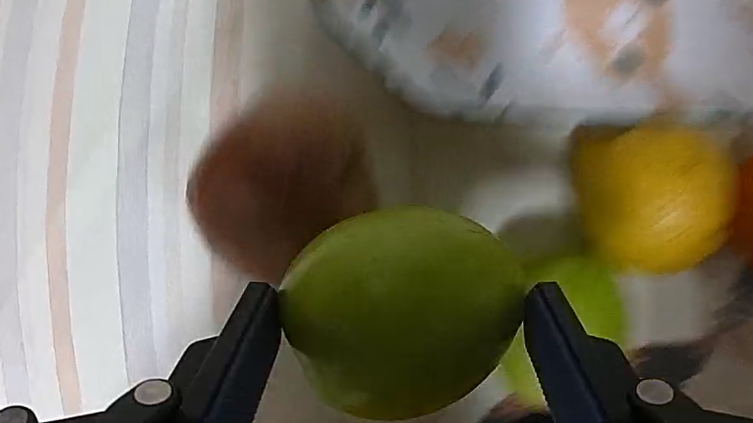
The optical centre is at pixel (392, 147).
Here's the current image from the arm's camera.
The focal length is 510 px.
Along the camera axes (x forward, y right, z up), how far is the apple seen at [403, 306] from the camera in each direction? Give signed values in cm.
(10.0, 0.1, -3.0)
